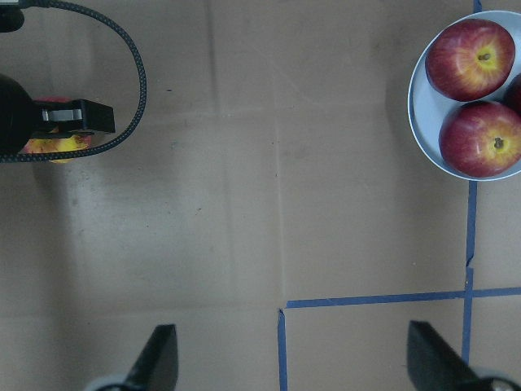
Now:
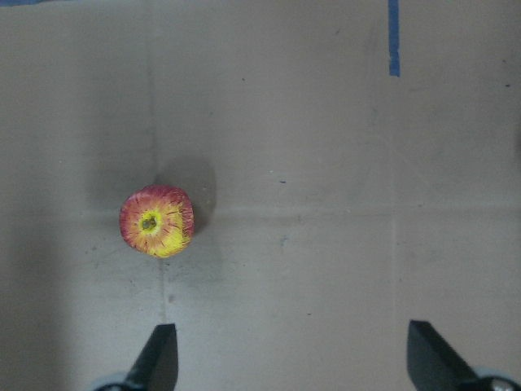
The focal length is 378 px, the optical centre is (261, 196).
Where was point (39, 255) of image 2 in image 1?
out of view
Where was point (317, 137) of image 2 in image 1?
[197, 47]
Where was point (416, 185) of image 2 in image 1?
[286, 89]
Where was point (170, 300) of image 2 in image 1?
[74, 204]
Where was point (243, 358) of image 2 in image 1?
[145, 251]
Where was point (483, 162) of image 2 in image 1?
[343, 67]
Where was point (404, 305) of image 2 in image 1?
[280, 197]
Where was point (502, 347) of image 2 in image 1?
[363, 228]
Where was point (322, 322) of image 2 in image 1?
[212, 216]
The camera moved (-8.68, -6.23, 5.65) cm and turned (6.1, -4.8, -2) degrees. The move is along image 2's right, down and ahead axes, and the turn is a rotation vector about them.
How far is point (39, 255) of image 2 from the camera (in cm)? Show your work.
Same point in image 1: out of view, so can't triangulate
Estimated depth ~ 41.2 cm
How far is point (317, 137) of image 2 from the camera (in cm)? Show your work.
Same point in image 1: (197, 47)
Lens distortion: small
Corrected for the turn = (197, 47) rotated by (-6.1, 4.8, 2) degrees = (235, 92)
Shift in x = 235 - 317 = -82 px
Pixels from centre = 235 - 261 = -26 px
Depth = (focal length * move right - pixels from centre * move ahead) / shift = (378 * (-8.68) - (-26) * 5.65) / (-82) = (-3281.04 - (-146.9)) / (-82) = -3134.14 / (-82) = 38.2 cm
